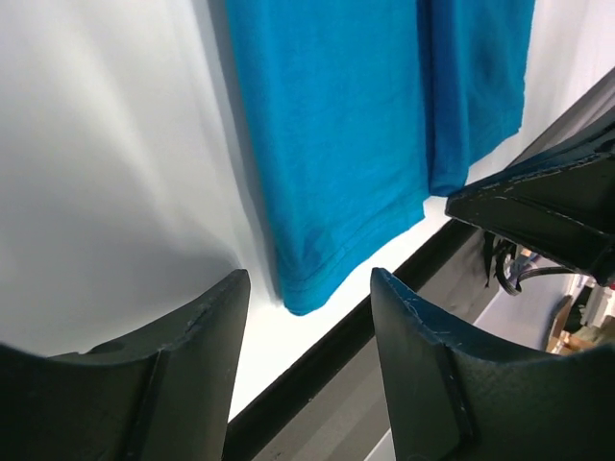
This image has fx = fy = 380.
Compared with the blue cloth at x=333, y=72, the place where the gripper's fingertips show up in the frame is lower.
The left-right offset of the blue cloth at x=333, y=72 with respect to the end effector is 0.01 m right.
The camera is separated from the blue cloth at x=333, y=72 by 0.14 m.
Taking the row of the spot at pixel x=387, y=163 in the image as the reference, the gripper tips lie below it.
